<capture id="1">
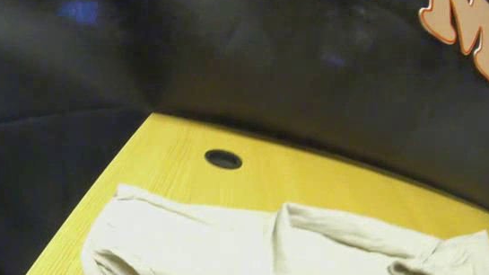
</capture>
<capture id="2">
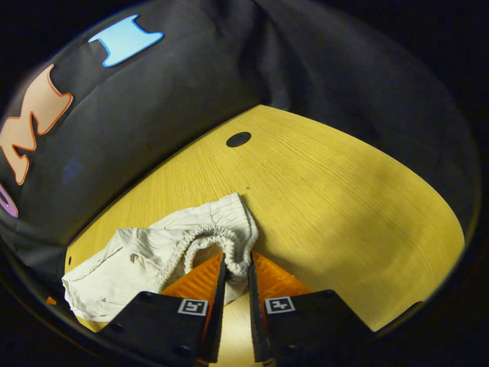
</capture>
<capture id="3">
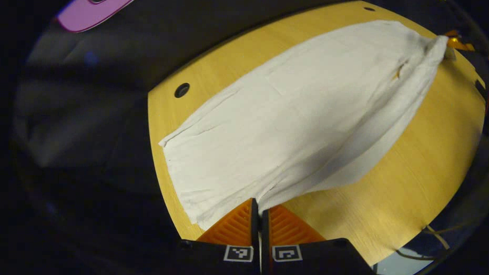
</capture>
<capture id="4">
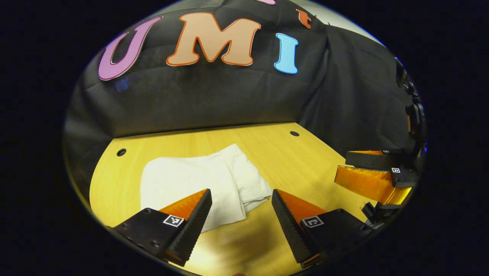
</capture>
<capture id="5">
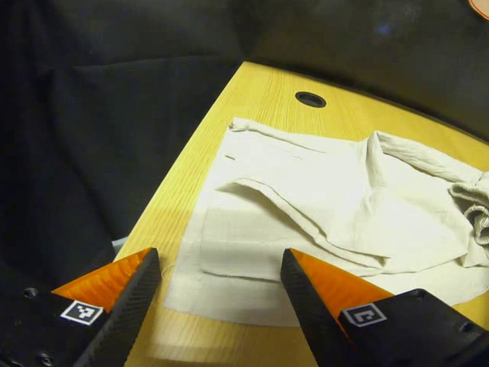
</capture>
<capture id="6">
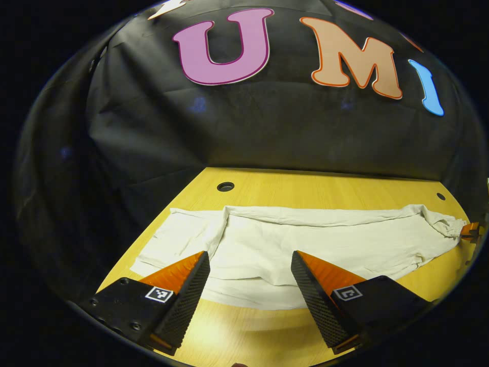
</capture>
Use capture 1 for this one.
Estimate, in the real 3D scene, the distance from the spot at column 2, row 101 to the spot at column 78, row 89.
5.4 in.
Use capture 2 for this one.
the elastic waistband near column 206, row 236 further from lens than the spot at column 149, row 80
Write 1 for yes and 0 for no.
0
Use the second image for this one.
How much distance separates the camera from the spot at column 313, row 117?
17.3 in.
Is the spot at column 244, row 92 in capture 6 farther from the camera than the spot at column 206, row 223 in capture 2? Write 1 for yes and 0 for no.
1
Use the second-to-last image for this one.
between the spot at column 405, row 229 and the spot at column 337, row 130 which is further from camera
The spot at column 337, row 130.
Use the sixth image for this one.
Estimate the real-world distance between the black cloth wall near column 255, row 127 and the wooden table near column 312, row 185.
10.6 in.
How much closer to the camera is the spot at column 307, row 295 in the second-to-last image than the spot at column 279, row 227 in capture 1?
6.4 in.
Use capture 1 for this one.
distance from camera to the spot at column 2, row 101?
13.8 in.
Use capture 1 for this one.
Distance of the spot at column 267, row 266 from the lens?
9.1 in.
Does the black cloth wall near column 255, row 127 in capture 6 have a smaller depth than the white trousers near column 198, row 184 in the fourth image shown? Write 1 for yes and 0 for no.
0
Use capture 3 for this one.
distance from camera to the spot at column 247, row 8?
12.8 in.
